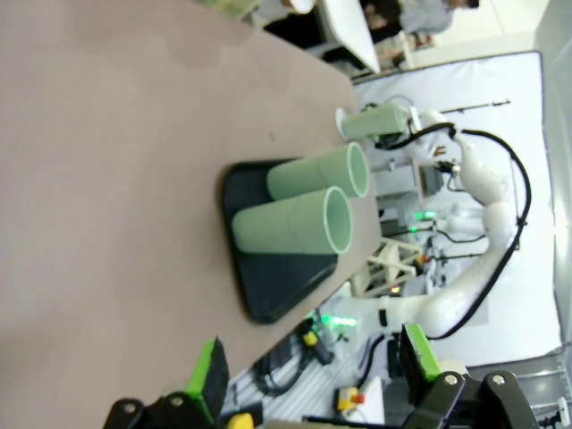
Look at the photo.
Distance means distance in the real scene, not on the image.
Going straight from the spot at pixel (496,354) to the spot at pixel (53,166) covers 154.5 inches.
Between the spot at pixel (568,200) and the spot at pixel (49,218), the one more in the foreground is the spot at pixel (49,218).
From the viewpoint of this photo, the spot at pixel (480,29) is 132.9 inches away.
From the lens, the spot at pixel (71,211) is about 10.9 inches away.
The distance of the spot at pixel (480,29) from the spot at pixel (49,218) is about 196.7 inches.
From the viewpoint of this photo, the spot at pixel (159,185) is 14.8 inches away.
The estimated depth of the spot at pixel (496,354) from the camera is 112.2 inches.
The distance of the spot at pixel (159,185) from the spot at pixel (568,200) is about 177.8 inches.
